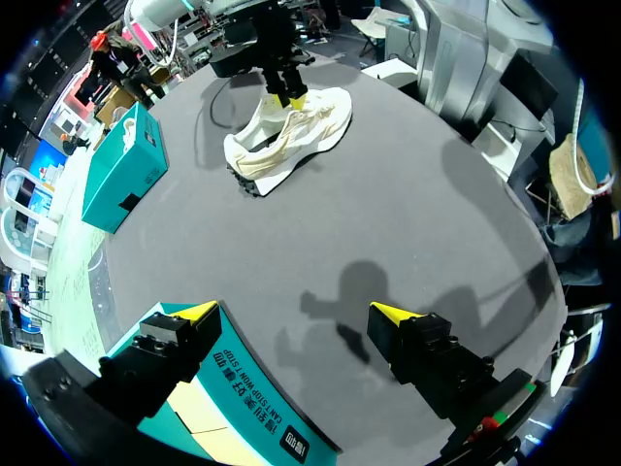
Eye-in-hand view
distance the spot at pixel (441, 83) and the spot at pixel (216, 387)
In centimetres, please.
roughly 94.4 cm
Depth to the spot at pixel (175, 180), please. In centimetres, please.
roughly 44.0 cm
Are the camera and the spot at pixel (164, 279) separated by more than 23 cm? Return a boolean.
true
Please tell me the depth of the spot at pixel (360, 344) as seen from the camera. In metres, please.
roughly 0.267 m
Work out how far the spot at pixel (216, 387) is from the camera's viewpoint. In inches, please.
roughly 6.7 in
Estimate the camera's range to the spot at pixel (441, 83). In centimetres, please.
roughly 44.1 cm
